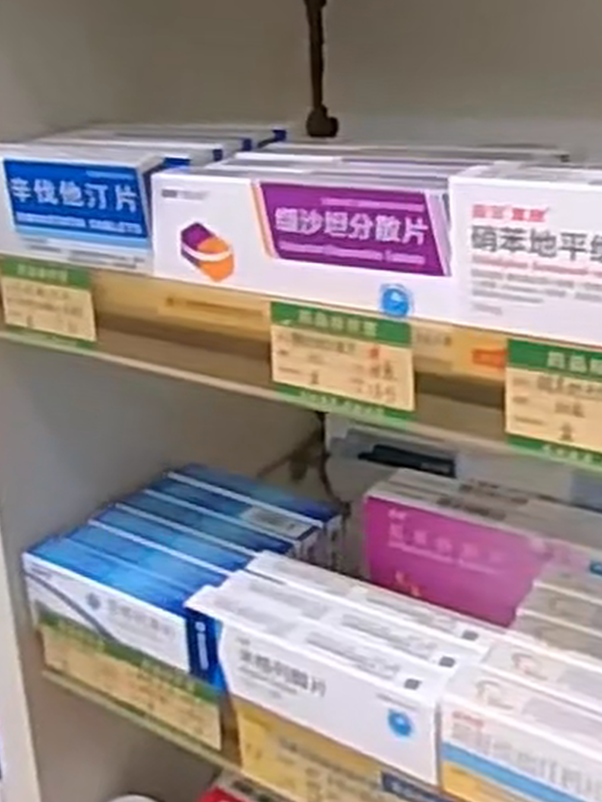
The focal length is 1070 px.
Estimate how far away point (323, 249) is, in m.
0.397
